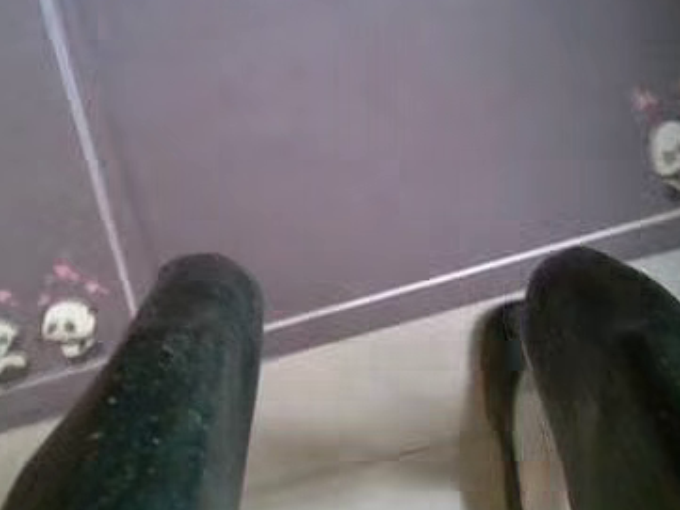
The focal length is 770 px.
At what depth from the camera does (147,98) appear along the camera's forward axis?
0.643m

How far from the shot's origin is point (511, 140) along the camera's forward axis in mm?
630

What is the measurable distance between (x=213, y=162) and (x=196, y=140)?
0.024 meters

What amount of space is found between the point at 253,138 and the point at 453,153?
0.544ft

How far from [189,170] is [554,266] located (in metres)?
0.568

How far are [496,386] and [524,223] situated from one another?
0.138 meters

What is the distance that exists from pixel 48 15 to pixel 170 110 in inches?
5.16

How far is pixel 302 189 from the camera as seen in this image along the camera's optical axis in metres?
0.640

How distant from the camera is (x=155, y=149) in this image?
0.644m

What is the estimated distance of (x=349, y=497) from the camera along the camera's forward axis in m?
0.646

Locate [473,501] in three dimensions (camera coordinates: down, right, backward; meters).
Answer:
(0.205, 0.111, -0.640)

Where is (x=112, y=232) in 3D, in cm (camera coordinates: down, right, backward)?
(-1.9, -19.2, -64.7)

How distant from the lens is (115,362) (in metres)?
0.081

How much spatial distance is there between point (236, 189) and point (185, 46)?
0.127 metres

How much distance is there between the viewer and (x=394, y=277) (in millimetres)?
639

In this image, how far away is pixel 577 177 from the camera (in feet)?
2.063

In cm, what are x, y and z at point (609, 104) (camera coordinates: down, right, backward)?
(-12.3, 22.0, -62.5)

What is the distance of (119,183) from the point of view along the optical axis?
2.120 feet
